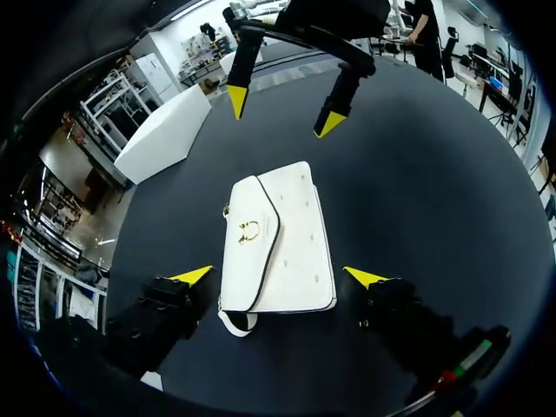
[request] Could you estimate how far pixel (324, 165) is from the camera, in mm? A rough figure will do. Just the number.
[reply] 333
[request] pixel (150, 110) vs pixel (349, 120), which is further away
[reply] pixel (150, 110)
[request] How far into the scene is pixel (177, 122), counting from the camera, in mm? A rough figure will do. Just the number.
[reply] 495
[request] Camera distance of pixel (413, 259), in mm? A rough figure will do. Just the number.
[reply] 197
